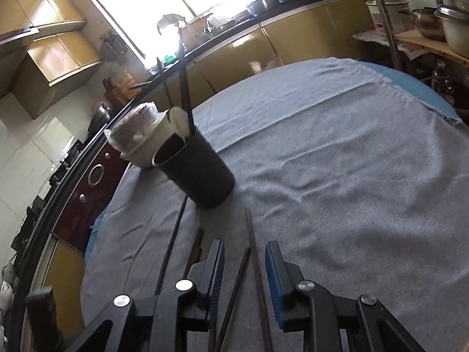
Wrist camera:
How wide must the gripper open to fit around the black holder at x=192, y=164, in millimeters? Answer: 69 mm
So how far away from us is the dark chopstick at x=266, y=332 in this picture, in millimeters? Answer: 157 mm
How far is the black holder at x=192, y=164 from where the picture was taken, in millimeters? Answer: 255 mm
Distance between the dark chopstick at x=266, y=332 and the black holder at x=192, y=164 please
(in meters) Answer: 0.205 m
